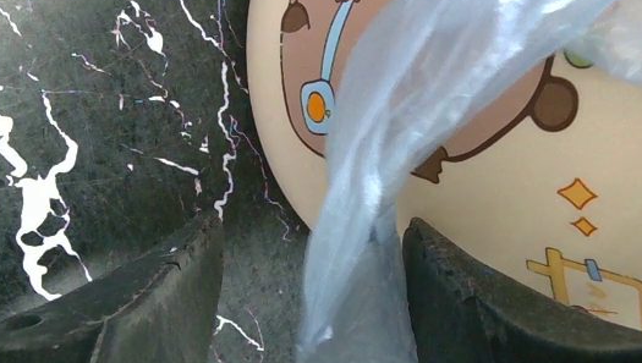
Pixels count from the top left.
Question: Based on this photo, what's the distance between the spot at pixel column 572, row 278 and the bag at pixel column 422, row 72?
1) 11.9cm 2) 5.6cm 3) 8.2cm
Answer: 2)

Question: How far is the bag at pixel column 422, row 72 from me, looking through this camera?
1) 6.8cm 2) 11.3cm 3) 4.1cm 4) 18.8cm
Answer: 2)

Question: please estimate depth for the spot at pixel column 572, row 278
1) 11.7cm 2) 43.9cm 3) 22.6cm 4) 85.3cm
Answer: 1)

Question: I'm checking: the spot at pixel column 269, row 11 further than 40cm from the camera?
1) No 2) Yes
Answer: 1)

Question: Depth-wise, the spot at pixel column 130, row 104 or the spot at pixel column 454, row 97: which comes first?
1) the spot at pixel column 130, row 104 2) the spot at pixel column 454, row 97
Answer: 2)

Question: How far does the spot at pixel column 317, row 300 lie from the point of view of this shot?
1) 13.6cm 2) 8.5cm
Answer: 1)

